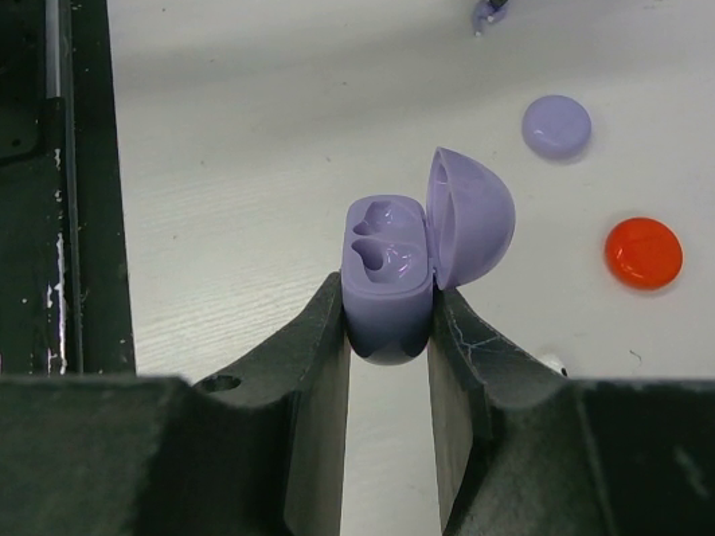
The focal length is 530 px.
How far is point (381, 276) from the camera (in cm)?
12.0
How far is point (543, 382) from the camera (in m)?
0.07
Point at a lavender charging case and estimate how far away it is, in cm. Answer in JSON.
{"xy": [402, 251], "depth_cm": 12.5}
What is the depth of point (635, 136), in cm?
39.3
